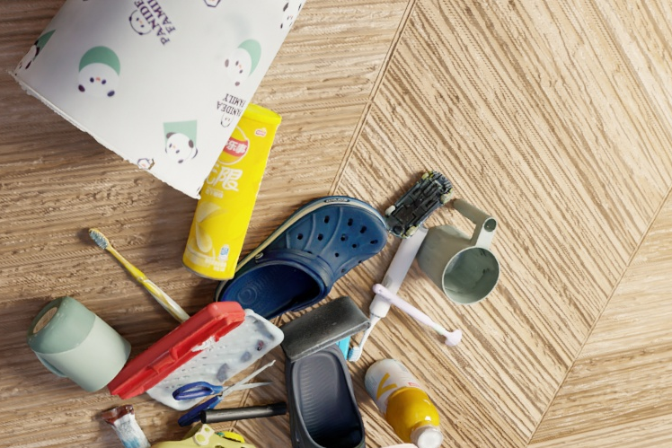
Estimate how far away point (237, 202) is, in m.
0.977
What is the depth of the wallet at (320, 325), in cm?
111.7
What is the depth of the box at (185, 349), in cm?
107.7
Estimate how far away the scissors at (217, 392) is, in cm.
113.4
